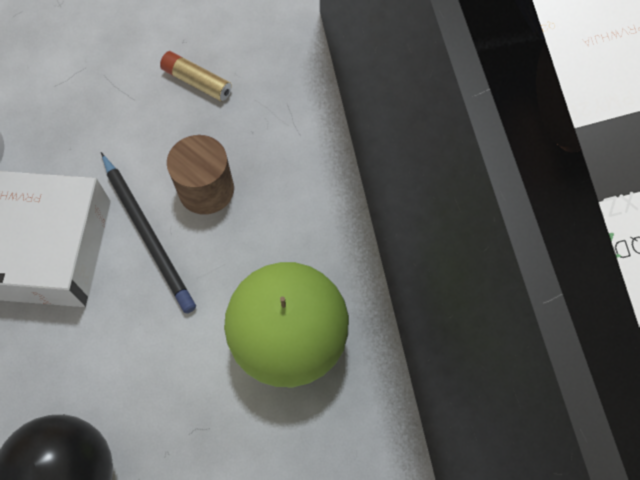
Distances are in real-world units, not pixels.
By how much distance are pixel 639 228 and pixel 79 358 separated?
0.992 ft

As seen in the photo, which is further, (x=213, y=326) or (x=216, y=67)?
(x=216, y=67)

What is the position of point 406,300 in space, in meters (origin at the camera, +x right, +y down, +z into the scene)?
(0.045, 0.031, 0.363)

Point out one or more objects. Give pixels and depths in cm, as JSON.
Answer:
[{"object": "pen", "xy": [149, 238], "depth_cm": 42.3}]

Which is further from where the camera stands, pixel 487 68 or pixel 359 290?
pixel 487 68

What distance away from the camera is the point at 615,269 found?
0.418 meters

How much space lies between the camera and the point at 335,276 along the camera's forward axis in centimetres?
42.1

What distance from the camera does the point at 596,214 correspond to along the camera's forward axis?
433 mm

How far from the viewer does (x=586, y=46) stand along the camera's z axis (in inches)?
10.56

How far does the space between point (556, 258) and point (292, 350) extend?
178 mm

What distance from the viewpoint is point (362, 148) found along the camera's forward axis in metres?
0.420

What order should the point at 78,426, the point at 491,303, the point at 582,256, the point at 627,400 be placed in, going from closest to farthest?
1. the point at 491,303
2. the point at 78,426
3. the point at 627,400
4. the point at 582,256

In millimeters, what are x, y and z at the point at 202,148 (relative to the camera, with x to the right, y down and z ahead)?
(-70, -54, 417)

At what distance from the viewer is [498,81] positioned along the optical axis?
47.5 centimetres

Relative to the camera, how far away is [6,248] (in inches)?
15.63

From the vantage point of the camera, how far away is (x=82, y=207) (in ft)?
1.336

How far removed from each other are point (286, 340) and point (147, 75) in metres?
0.237

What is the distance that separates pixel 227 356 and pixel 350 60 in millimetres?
184
